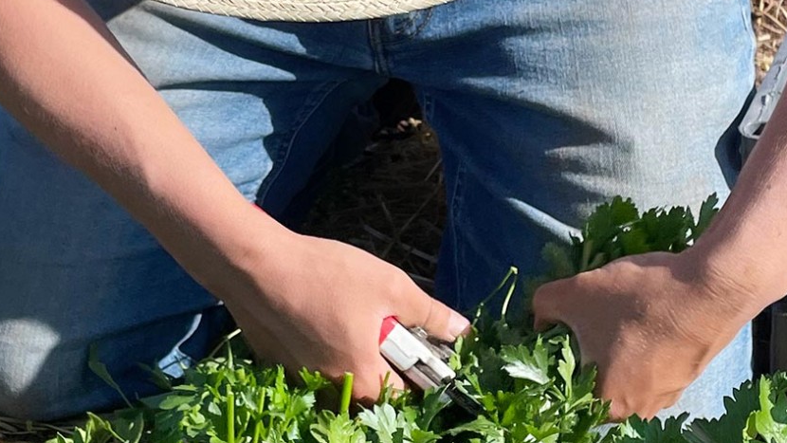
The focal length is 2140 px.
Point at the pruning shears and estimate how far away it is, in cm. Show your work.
Location: (421, 360)
Edges: (381, 323), (479, 413)
Apparent size = sqrt((479 - 381)^2 + (413 - 323)^2) = 133 px
Actual size ≈ 7.5 cm
Distance from the camera = focal length * actual size / apparent size = 2140 * 7.5 / 133 = 120.7 cm
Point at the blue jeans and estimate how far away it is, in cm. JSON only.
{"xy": [288, 89], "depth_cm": 155.0}
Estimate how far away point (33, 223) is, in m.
1.502
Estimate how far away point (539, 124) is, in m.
1.482
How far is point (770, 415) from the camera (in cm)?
106.2
